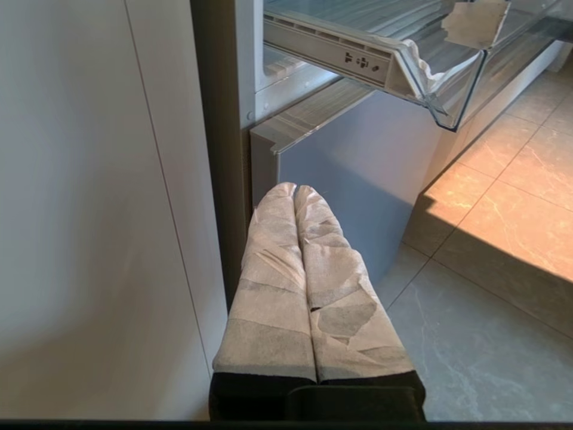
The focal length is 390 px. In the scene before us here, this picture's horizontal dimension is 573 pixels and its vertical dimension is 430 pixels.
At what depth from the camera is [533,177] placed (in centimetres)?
166.3

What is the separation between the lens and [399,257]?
1.341 meters

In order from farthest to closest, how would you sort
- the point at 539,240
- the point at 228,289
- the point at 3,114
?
the point at 539,240 → the point at 228,289 → the point at 3,114

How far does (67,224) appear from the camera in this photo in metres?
0.353

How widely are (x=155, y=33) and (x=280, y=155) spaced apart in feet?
0.575

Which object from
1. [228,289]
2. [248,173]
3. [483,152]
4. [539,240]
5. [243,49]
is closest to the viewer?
[243,49]

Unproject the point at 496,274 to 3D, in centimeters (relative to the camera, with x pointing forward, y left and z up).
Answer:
(130.6, -67.6, -19.3)

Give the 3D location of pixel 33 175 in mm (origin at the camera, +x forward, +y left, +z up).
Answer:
(304, 208, 33)

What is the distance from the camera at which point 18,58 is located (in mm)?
257

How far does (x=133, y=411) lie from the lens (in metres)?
0.611

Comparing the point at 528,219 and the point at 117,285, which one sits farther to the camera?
the point at 528,219

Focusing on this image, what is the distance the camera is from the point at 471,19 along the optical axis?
0.318 m

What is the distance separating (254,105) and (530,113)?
79.25 inches

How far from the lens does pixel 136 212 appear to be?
16.32 inches

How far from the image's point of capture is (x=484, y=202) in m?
1.543

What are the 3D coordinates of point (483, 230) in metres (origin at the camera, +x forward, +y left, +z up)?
(1.442, -0.701, -0.057)

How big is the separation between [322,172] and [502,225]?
118.2 cm

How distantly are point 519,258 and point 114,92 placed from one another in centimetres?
140.6

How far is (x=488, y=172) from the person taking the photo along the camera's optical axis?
167.3 cm

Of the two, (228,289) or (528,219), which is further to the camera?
(528,219)

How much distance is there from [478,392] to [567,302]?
0.457m

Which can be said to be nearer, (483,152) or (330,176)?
(330,176)

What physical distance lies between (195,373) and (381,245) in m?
0.559
